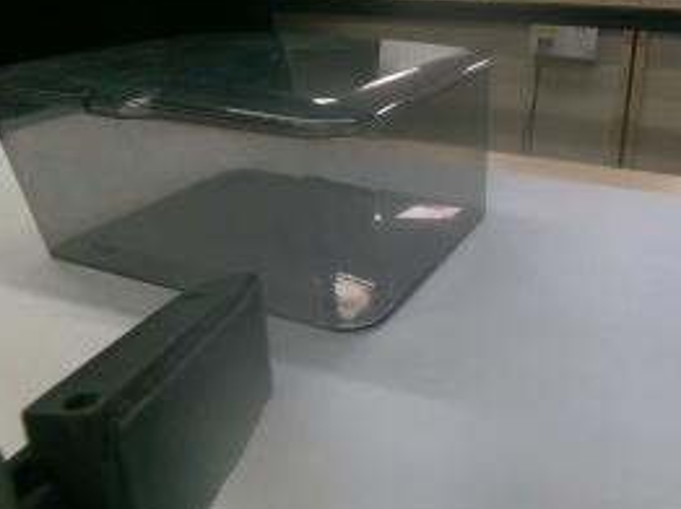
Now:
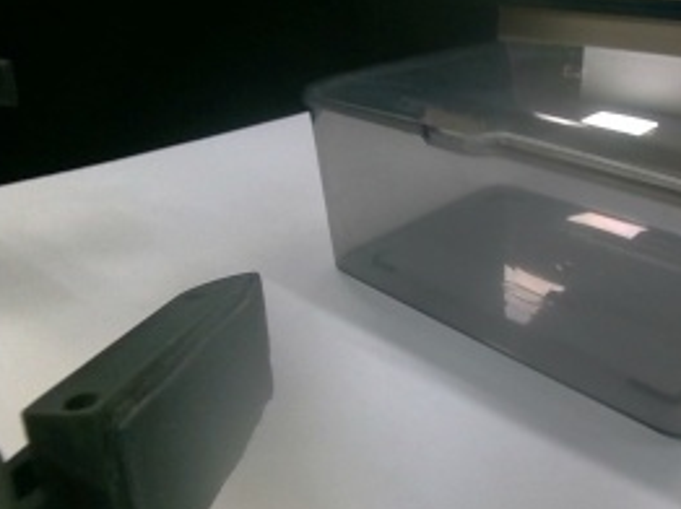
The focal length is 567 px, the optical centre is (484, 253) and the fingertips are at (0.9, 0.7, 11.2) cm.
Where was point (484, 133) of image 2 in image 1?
[134, 98]
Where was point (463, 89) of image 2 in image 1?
[133, 68]
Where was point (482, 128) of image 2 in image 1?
[133, 95]
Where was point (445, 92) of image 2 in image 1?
[113, 71]
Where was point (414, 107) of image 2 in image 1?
[78, 85]
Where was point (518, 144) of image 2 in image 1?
[162, 104]
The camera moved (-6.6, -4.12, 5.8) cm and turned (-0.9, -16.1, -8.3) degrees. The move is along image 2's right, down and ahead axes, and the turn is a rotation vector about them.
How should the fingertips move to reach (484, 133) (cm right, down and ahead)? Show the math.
Same point in image 1: (134, 98)
Lens distortion: small
Without the rotation = (134, 98) rotated by (0.9, 16.1, 8.3) degrees = (347, 73)
Shift in x = 347 − 484 = -137 px
Pixels from centre = 347 − 484 = -137 px
Depth = (focal length × move right − pixels from centre × move ahead) ÷ shift = (567 × (-6.6) − (-137) × 5.8) ÷ (-137) = (-3742.2 − (-794.6)) ÷ (-137) = -2947.6 ÷ (-137) = 21.5 cm
Right of the camera = (x − centre x) × depth ÷ focal length = (484 − 484) × 21.5 ÷ 567 = 0.0 cm
Down from the camera = (y − centre y) × depth ÷ focal length = (133 − 253) × 21.5 ÷ 567 = -4.6 cm
Offset = (right, down, depth) − fingertips = (0.0, -4.6, 21.5) − (0.9, 0.7, 11.2) = (-0.9, -5.3, 10.3) cm
Between the fingers? no
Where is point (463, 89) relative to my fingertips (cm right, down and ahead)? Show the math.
Same point in image 1: (133, 68)
Lens distortion: small
Without the rotation = (133, 68) rotated by (0.9, 16.1, 8.3) degrees = (350, 47)
Shift in x = 350 − 463 = -113 px
Pixels from centre = 350 − 484 = -134 px
Depth = (focal length × move right − pixels from centre × move ahead) ÷ shift = (567 × (-6.6) − (-134) × 5.8) ÷ (-113) = (-3742.2 − (-777.2)) ÷ (-113) = -2965 ÷ (-113) = 26.2 cm
Right of the camera = (x − centre x) × depth ÷ focal length = (463 − 484) × 26.2 ÷ 567 = -1.0 cm
Down from the camera = (y − centre y) × depth ÷ focal length = (89 − 253) × 26.2 ÷ 567 = -7.6 cm
Offset = (right, down, depth) − fingertips = (-1.0, -7.6, 26.2) − (0.9, 0.7, 11.2) = (-1.9, -8.3, 15.0) cm
Between the fingers? no
